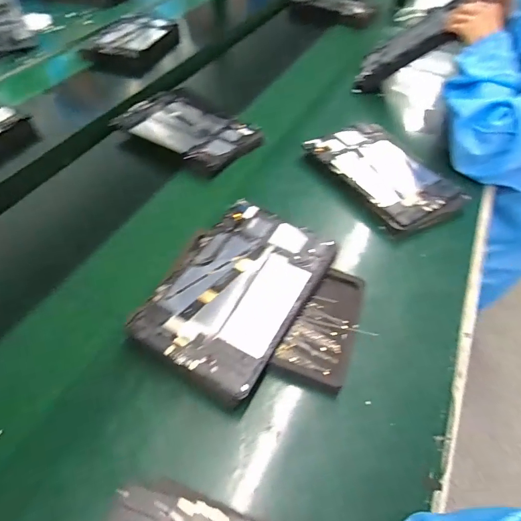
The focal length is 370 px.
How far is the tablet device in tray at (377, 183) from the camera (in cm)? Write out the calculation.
Opposite edges: (303, 143), (469, 199)
True size: about 30.4 cm
Size in pixels = sqrt((469 - 303)^2 + (199 - 143)^2) = 175 px
Distance from the camera = focal length * true size / size in pixels = 370 * 30.4 / 175 = 64.3 cm
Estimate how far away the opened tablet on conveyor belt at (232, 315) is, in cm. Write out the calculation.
Opposite edges: (291, 223), (184, 373)
True size: about 23.0 cm
Size in pixels = sqrt((291 - 184)^2 + (373 - 223)^2) = 184 px
Distance from the camera = focal length * true size / size in pixels = 370 * 23.0 / 184 = 46.2 cm
